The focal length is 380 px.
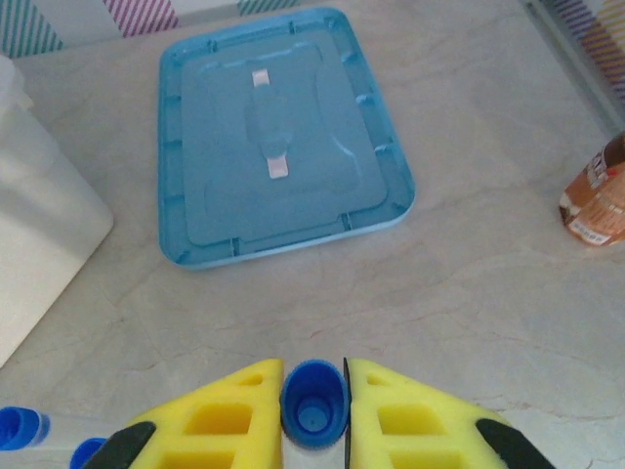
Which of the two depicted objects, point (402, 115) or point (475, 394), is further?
point (402, 115)

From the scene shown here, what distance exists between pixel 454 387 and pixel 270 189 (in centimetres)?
23.8

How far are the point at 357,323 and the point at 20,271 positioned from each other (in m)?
0.273

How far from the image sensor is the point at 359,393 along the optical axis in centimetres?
7.2

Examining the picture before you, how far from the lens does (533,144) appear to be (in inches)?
14.88

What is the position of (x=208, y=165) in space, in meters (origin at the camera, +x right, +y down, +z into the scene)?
(-0.105, -0.074, 0.406)

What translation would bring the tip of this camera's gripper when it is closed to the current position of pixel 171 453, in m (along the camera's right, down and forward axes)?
(-0.022, -0.003, -0.036)

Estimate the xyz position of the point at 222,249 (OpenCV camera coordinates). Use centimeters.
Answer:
(-8.0, 1.3, 35.9)

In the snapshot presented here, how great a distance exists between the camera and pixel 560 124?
0.385 meters

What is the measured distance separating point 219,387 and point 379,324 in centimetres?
25.3

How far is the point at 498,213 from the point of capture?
34.6 cm

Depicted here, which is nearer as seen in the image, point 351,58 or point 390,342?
point 390,342

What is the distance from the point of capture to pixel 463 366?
290 mm

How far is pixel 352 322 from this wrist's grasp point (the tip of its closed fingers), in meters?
0.228

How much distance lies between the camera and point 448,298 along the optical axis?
31.6cm

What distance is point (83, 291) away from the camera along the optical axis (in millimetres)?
358

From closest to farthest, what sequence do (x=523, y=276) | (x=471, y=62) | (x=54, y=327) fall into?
(x=523, y=276)
(x=54, y=327)
(x=471, y=62)

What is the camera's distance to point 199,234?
0.366 m

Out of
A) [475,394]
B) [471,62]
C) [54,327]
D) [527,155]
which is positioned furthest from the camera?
[471,62]

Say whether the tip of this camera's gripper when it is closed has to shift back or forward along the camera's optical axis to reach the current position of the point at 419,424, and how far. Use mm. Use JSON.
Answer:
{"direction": "back", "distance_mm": 22}

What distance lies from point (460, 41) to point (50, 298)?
20.53 inches

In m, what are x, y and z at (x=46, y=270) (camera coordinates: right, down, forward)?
(-0.223, 0.029, 0.325)

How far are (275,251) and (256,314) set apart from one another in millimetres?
57

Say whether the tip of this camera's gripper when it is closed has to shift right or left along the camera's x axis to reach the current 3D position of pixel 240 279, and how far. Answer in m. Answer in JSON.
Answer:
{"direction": "left", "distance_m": 0.062}

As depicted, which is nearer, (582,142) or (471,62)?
(582,142)

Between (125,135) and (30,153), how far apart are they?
18.7cm

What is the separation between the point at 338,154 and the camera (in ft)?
1.285
